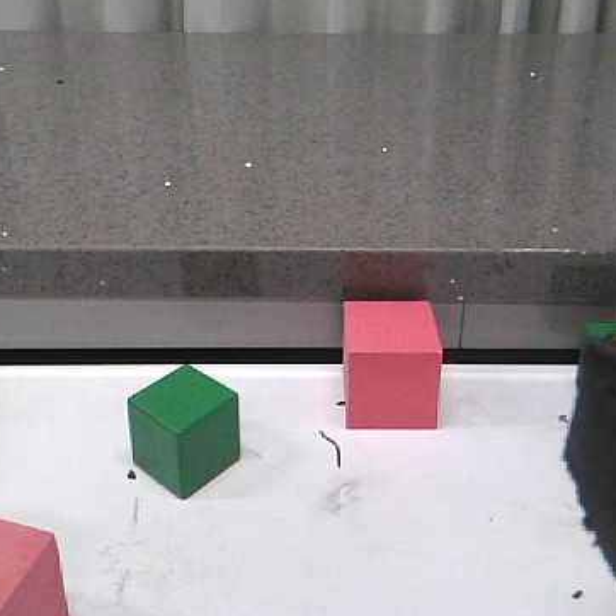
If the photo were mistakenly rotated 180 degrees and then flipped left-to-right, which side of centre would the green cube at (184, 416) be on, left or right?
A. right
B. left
B. left
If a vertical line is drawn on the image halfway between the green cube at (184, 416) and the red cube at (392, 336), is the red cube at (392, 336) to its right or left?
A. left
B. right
B. right
